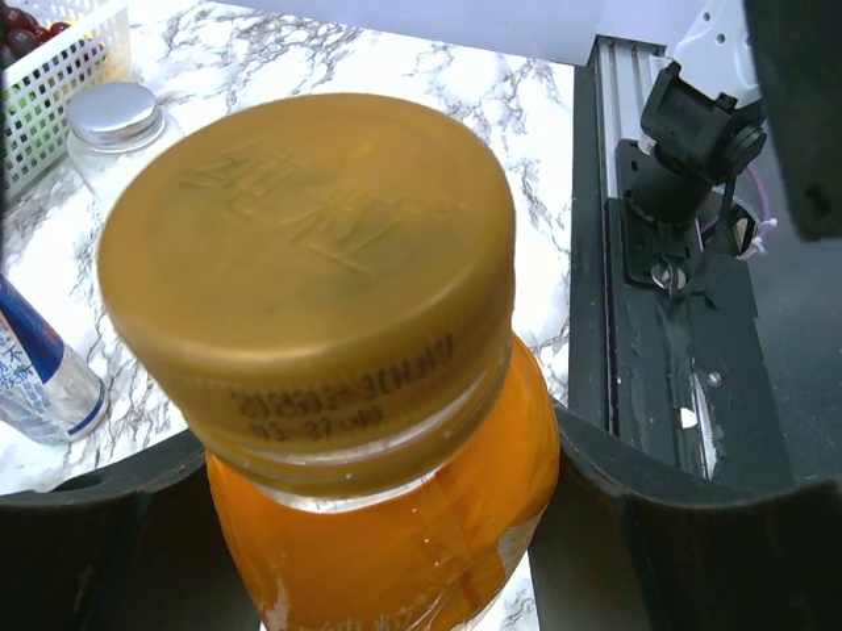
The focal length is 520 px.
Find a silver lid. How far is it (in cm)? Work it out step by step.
Location: (112, 115)
Opposite edges: (71, 129), (156, 101)
Apparent size = sqrt((156 - 71)^2 + (129 - 101)^2) = 89 px
Physical size ≈ 5.2 cm
Distance from the camera = focal length * physical size / apparent size = 520 * 5.2 / 89 = 30.4 cm
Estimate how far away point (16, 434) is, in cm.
33.0
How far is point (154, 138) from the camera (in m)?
0.329
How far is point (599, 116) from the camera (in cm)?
59.0
